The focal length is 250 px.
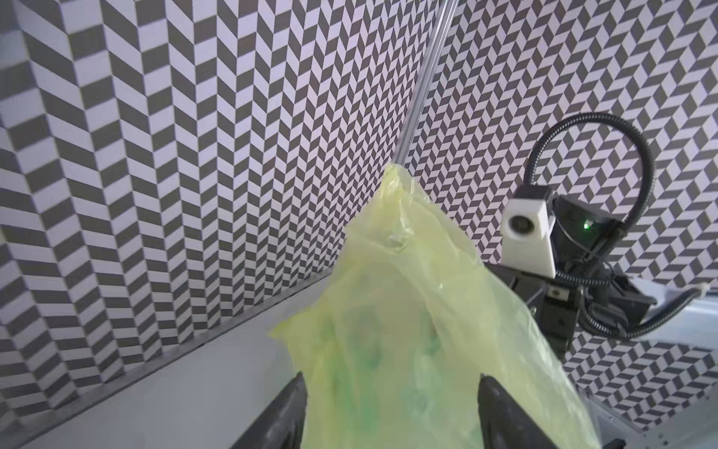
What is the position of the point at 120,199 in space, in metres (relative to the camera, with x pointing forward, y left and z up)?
(0.299, 0.311, 0.047)

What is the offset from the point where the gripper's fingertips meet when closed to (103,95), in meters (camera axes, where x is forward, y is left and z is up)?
(0.154, 0.275, 0.186)

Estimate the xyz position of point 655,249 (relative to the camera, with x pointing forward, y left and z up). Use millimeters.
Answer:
(538, -588, -12)

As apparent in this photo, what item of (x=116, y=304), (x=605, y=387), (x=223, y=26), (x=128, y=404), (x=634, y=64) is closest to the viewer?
(x=223, y=26)

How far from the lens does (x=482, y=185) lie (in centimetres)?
68.3

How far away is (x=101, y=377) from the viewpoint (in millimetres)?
382

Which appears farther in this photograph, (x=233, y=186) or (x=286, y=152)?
(x=286, y=152)

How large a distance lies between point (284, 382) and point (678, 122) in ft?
2.886

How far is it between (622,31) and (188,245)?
861mm

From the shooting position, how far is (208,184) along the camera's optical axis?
1.215ft

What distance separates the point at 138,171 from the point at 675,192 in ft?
2.949

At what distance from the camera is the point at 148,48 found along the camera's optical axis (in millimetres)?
258

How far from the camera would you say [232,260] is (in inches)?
18.61

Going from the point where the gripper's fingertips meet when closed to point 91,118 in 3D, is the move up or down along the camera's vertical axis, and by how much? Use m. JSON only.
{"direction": "up", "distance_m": 0.165}

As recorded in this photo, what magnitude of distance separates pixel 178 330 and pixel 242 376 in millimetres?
138

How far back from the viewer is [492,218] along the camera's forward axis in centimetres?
69.1

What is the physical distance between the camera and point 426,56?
2.122 ft

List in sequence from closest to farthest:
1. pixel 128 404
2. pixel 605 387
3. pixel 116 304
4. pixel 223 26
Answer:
pixel 223 26 → pixel 116 304 → pixel 128 404 → pixel 605 387

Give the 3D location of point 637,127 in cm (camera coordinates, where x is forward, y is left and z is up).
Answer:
(50.8, -51.6, 22.0)

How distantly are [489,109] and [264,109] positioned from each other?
521mm

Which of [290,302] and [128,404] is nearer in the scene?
[128,404]

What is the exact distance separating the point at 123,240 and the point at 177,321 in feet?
0.592

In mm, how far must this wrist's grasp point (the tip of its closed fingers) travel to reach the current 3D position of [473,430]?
98

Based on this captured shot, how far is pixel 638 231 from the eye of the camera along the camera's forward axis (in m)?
0.545

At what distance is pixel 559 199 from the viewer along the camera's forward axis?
0.882 feet

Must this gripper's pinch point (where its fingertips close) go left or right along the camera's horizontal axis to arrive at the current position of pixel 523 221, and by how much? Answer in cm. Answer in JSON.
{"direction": "right", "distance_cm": 12.7}

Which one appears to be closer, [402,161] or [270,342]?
[270,342]
